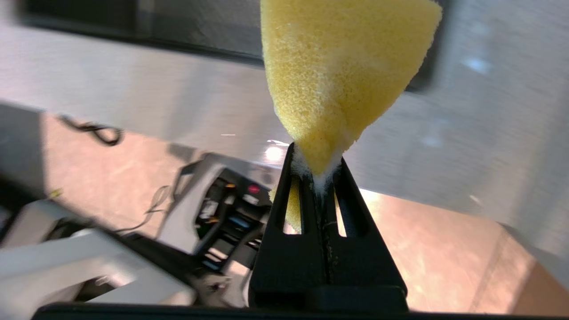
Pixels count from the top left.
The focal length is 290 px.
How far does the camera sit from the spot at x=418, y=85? The distance from the camera to the spot at x=418, y=85 is 270 mm.
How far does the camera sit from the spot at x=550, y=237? The distance from the camera to the spot at x=550, y=237 is 240 mm.
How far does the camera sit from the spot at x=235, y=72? The distance from the camera to the spot at x=235, y=72 is 304 mm.
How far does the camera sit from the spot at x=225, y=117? The distance from the camera to the spot at x=225, y=117 is 320 mm.
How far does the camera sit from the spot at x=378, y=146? The distance from the camera to the spot at x=378, y=146 is 287 mm.
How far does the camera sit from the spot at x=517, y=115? The distance from the camera to the spot at x=517, y=115 is 250 mm.
